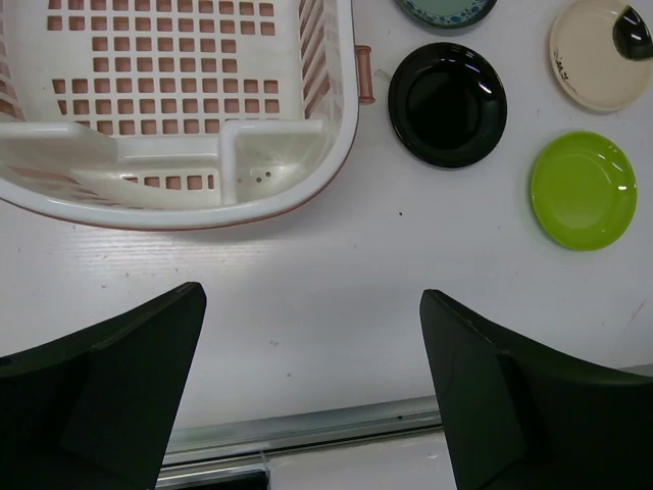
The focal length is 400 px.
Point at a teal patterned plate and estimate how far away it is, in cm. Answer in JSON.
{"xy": [443, 14], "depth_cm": 48.7}
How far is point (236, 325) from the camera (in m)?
0.444
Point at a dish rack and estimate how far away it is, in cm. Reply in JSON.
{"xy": [155, 114], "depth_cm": 42.0}
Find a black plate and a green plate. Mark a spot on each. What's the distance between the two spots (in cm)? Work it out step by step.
Black plate: at (447, 104), depth ≈ 48.0 cm
Green plate: at (584, 184), depth ≈ 51.1 cm
Offset across the image ≈ 20.7 cm
Depth offset = 51.1 − 48.0 = 3.1 cm
Straight-line distance = √(offset across the image² + depth offset²) = √(20.7² + 3.1²) = 20.9 cm
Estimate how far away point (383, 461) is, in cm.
45.9
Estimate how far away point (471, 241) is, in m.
0.491
